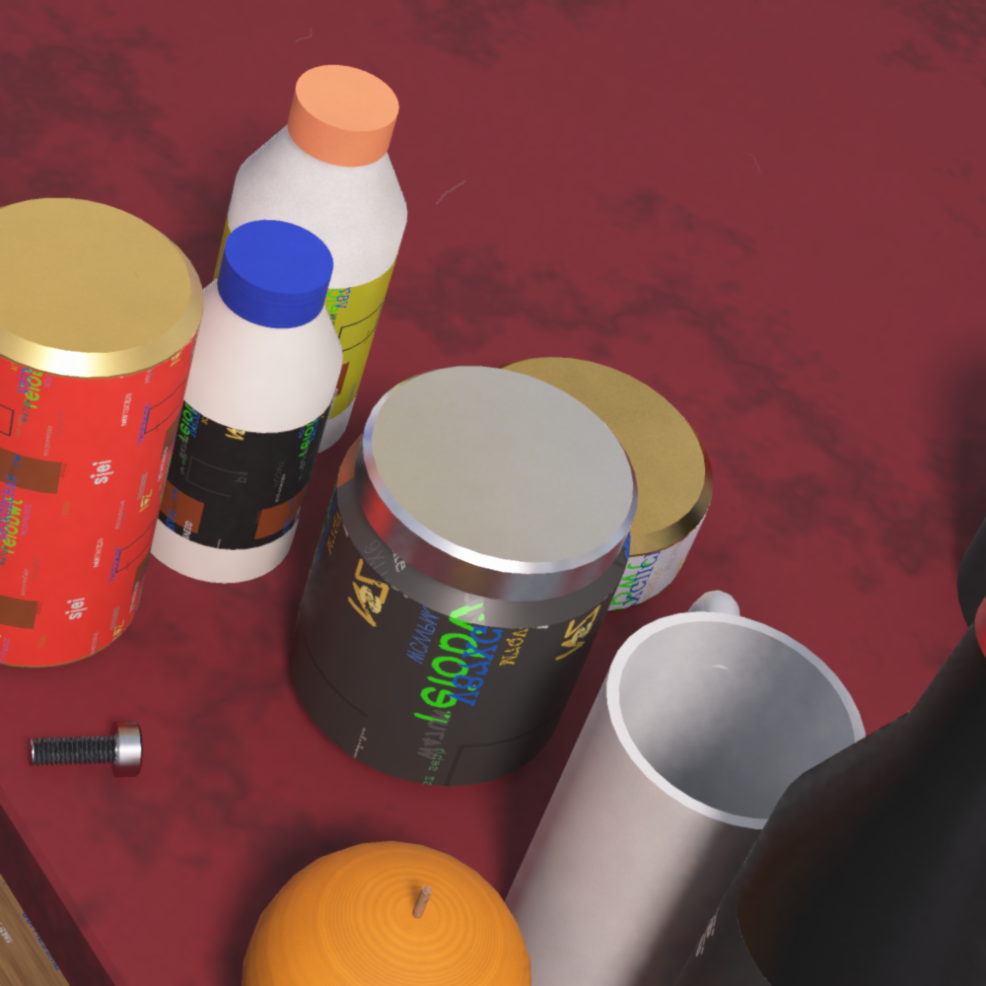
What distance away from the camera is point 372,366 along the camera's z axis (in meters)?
0.773

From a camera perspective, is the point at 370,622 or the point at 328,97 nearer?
the point at 370,622

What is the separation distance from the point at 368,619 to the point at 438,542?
0.038m

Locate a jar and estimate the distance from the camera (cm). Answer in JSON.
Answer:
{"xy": [461, 575], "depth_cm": 59.6}

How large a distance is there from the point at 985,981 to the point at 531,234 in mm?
417

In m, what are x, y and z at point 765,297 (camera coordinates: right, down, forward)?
(0.100, -0.072, 0.852)

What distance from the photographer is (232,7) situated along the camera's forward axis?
0.892 metres

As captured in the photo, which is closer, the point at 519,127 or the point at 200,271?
the point at 200,271

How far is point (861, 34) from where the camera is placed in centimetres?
99.3

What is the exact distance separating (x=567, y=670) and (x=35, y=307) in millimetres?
175

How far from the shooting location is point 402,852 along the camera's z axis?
1.858 feet

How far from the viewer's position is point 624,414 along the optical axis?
0.735m

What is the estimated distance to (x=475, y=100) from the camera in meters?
0.891

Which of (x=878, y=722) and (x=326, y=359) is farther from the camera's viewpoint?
(x=878, y=722)

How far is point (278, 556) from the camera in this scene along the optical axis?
0.698 meters

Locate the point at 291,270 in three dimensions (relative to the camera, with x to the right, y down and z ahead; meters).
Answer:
(-0.055, -0.060, 0.630)

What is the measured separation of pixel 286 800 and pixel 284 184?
0.175m

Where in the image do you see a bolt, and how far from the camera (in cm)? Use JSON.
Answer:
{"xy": [94, 749], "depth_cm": 62.6}

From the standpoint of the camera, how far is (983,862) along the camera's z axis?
1.531ft
